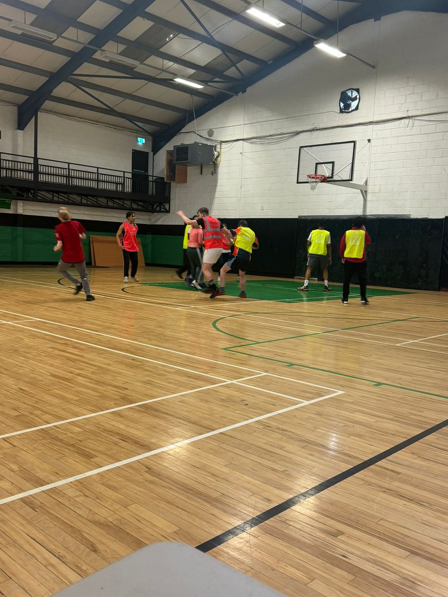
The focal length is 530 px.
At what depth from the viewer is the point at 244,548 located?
1968 mm

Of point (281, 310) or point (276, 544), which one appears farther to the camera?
point (281, 310)

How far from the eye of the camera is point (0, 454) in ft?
9.15

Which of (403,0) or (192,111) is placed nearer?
(403,0)

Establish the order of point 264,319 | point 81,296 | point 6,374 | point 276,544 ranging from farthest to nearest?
1. point 81,296
2. point 264,319
3. point 6,374
4. point 276,544

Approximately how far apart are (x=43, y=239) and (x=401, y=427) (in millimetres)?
19165

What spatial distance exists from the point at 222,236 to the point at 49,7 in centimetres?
950

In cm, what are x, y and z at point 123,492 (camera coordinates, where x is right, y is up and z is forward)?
(-46, -89, 241)

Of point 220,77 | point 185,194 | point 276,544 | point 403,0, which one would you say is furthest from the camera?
point 185,194

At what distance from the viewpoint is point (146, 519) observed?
2160mm

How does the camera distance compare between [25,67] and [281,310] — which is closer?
[281,310]

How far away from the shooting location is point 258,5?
52.1 feet

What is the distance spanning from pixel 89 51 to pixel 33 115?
4133mm

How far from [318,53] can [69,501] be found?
61.1 ft

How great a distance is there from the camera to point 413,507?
7.75ft

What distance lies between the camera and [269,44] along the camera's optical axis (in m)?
18.5

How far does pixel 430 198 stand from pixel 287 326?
33.4 feet

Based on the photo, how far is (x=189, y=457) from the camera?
2.83 meters

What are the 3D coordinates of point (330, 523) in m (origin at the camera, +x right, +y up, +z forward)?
(0.45, -0.94, 2.20)

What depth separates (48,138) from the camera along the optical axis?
67.7ft

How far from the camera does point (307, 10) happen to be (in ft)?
53.6

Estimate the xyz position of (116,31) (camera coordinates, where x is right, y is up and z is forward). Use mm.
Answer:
(-3159, 7866, 15468)

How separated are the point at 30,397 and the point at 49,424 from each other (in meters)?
0.62
